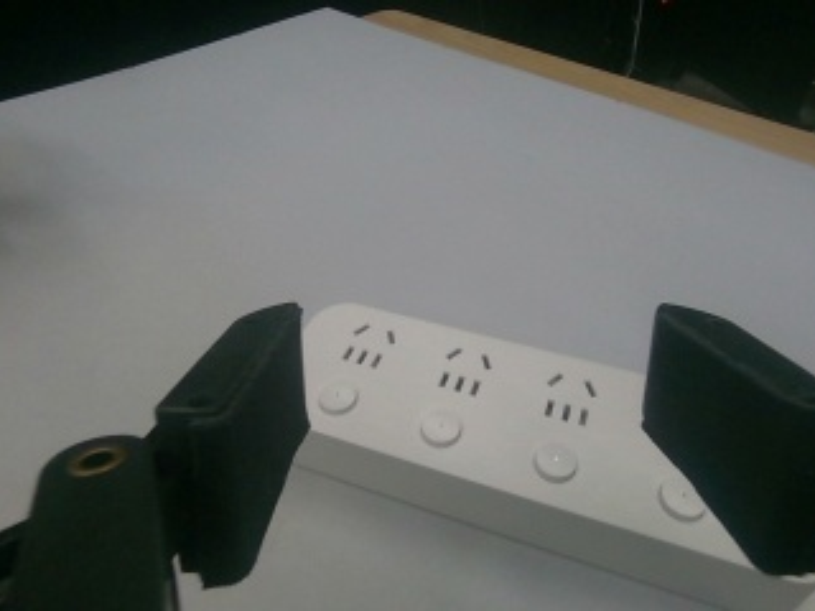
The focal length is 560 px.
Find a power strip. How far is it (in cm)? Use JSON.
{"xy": [477, 426], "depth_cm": 20.4}
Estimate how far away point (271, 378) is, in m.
0.08
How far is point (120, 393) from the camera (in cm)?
25.5
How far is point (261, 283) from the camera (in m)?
0.31
